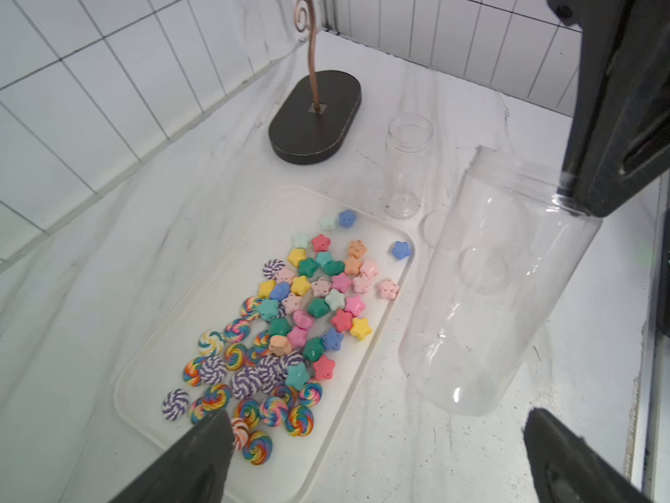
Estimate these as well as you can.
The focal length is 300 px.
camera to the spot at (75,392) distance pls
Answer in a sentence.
It's roughly 335 millimetres from the lens.
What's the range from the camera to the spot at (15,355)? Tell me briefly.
About 361 millimetres.
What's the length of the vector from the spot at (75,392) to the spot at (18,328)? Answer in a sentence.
I'd say 109 millimetres.
